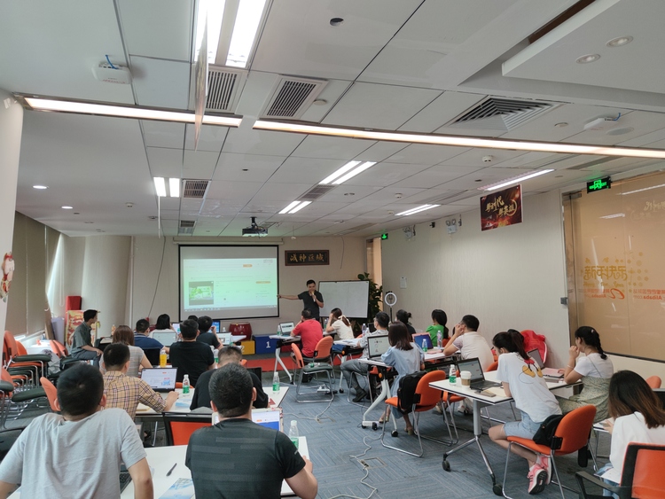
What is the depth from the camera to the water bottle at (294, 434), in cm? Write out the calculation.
Edge pixels: (296, 420), (297, 449)
Physical size parallel to the image plane ~ 15.3 cm
Size in pixels = sqrt((297 - 296)**2 + (449 - 420)**2) = 29 px
Focal length ~ 460 px
Distance = focal length * physical size / size in pixels = 460 * 15.3 / 29 = 242.7 cm
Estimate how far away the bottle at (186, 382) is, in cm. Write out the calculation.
Edge pixels: (186, 374), (185, 394)
Physical size parallel to the image plane ~ 17.0 cm
Size in pixels = sqrt((186 - 185)**2 + (394 - 374)**2) = 20 px
Distance = focal length * physical size / size in pixels = 460 * 17.0 / 20 = 391.0 cm
